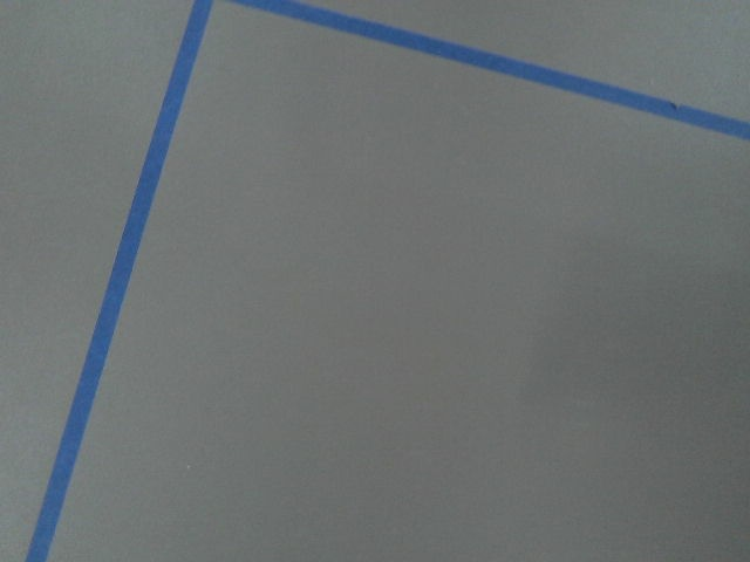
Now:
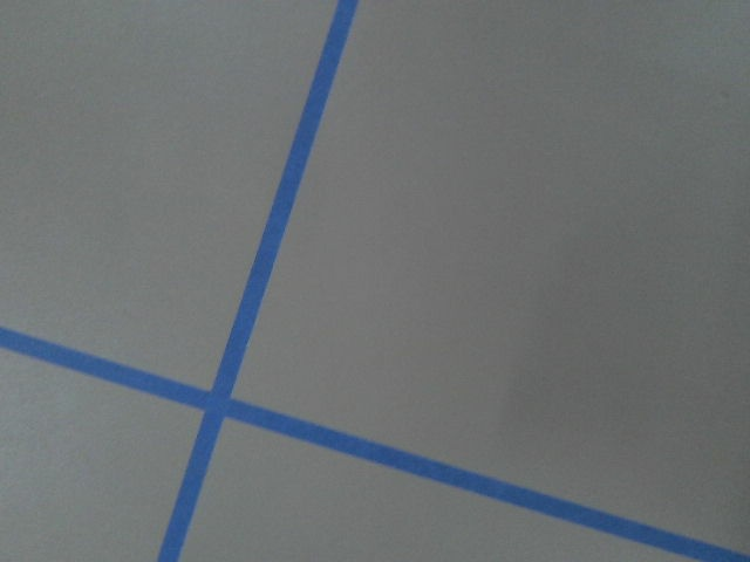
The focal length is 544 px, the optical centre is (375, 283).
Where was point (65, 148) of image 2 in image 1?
out of view
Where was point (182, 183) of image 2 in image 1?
out of view
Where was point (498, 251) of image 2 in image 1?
out of view
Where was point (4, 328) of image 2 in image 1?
out of view
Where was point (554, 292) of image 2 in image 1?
out of view
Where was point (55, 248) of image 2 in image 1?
out of view
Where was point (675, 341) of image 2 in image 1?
out of view
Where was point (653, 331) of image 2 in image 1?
out of view
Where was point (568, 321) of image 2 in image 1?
out of view
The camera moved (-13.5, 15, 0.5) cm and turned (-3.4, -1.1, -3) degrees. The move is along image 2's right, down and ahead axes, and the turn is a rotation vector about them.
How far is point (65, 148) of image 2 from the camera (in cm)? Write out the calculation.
Same point in image 1: out of view, so can't triangulate
Depth by eye: about 28.4 cm
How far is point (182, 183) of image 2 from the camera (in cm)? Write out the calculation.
Same point in image 1: out of view, so can't triangulate
Depth by eye: about 28.4 cm
